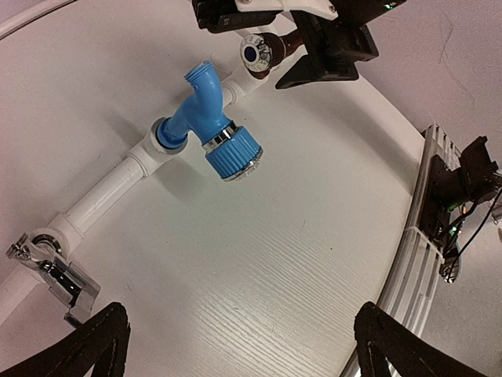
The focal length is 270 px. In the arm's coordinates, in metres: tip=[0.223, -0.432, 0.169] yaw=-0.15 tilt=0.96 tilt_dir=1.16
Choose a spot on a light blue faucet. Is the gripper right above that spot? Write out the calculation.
Light blue faucet: at (232, 151)
Going straight down, the gripper lands at: (187, 312)
Error right in the image: about 0.008 m
Error up in the image: about 0.108 m
Image right, in the arm's axes = (cos(yaw), sin(yaw)) = (cos(-0.15), sin(-0.15)) = (0.989, -0.149)
Image up, in the arm's axes = (-sin(yaw), cos(yaw)) = (0.149, 0.989)
Move = error right * image right + error up * image up = 0.008 * (0.989, -0.149) + 0.108 * (0.149, 0.989) = (0.024, 0.106) m
Target = tip + move = (0.223, -0.432) + (0.024, 0.106) = (0.247, -0.326) m
Distance to move = sqrt(0.024^2 + 0.106^2) = 0.109 m
Lined up (within 0.02 m)? 0.109 >= 0.02, so no
